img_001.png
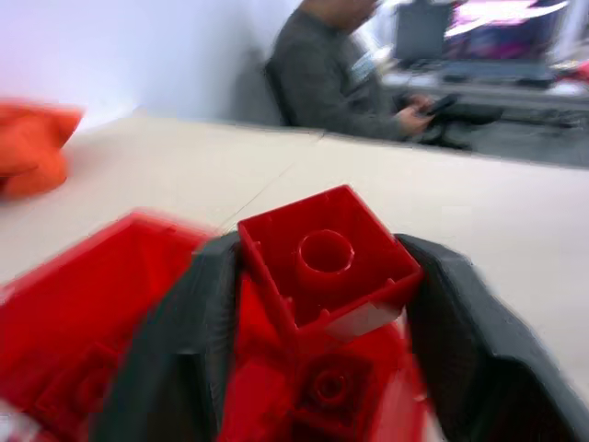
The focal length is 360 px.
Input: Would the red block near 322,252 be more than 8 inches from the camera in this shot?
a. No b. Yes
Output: a.
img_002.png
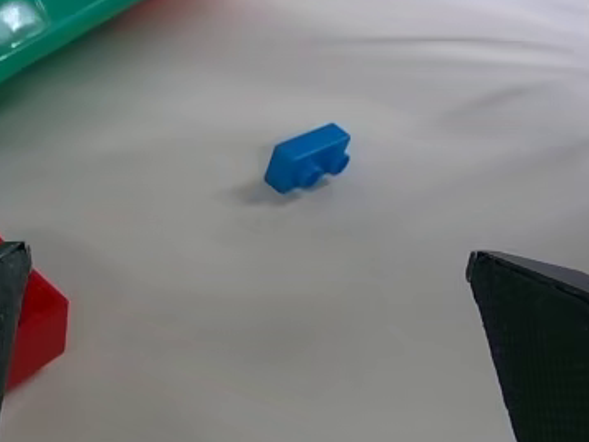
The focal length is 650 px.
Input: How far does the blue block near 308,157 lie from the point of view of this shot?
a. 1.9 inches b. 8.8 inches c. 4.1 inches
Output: b.
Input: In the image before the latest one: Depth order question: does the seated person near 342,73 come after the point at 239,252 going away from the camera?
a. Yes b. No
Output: a.
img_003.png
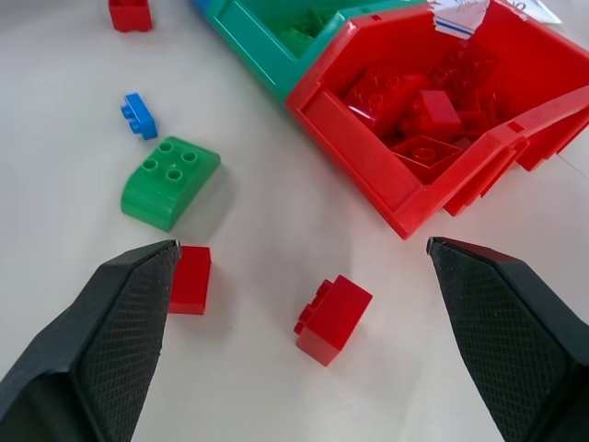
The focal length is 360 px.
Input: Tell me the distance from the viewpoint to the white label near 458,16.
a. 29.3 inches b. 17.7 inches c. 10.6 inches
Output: c.
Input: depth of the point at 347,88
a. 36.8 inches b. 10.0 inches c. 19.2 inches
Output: b.
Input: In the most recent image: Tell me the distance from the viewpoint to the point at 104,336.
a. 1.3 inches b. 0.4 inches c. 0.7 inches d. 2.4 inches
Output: d.
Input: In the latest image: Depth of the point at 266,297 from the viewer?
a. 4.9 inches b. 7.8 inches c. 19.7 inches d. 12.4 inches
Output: b.
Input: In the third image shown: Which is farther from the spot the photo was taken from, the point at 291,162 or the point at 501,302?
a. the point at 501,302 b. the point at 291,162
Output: b.
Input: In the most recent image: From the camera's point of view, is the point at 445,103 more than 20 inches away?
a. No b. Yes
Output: a.
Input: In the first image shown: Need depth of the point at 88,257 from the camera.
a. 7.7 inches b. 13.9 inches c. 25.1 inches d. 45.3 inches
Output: a.
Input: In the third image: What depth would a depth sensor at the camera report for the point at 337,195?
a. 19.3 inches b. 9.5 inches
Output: b.
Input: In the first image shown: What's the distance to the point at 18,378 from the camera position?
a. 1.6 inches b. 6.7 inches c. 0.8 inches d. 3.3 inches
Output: b.
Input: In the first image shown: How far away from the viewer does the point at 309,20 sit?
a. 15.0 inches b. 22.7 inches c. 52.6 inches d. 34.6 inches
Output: d.
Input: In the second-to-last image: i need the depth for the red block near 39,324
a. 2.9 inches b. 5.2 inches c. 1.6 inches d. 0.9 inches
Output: b.
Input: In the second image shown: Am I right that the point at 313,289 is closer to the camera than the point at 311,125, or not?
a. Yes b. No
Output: a.
